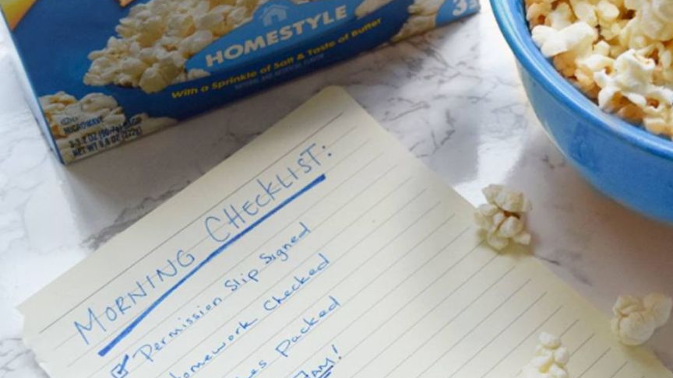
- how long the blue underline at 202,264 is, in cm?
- 9.4 cm
